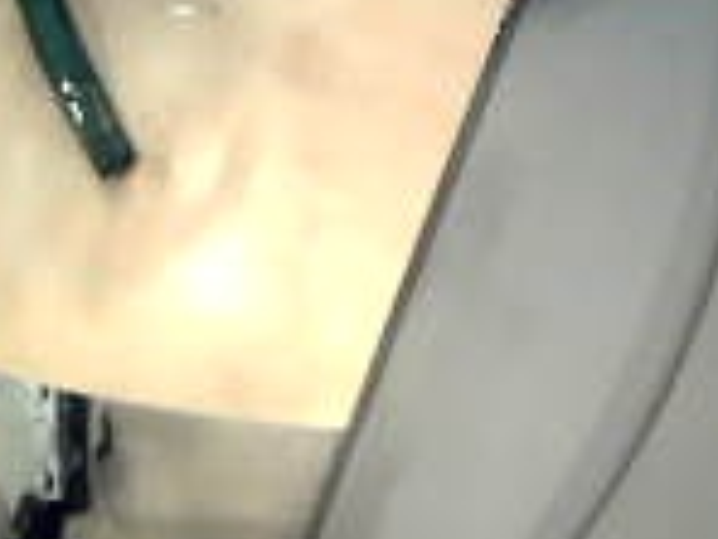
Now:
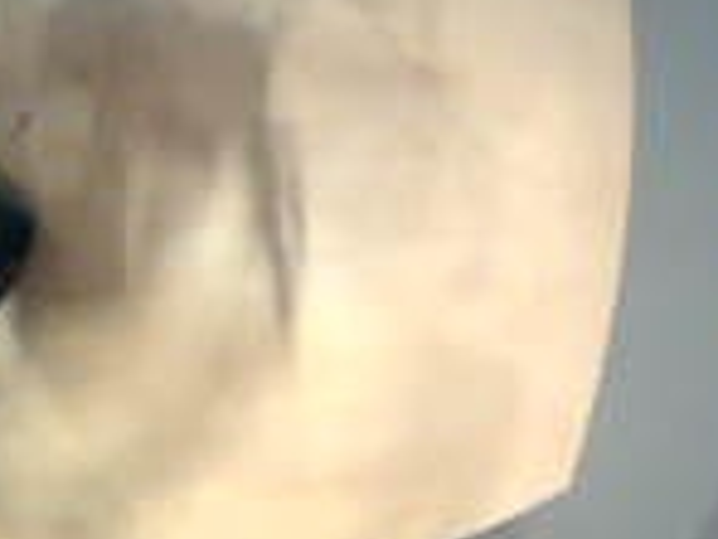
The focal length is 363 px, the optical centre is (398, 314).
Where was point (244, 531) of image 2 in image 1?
[149, 340]
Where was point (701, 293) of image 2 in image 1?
[530, 371]
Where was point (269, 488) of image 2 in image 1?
[173, 318]
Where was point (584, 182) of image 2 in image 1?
[379, 235]
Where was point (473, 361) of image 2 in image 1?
[291, 300]
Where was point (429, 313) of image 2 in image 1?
[275, 265]
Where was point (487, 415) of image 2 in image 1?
[293, 336]
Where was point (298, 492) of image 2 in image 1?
[185, 329]
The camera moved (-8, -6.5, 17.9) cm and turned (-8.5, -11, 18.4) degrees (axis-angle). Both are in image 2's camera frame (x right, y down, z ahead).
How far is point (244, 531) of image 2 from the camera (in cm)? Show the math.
In image 1: (149, 340)
Lens distortion: too large to triangulate
Depth by eye: about 14.9 cm
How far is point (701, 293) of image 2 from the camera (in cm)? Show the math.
In image 1: (530, 371)
Lens distortion: too large to triangulate
Depth by eye: about 48.9 cm
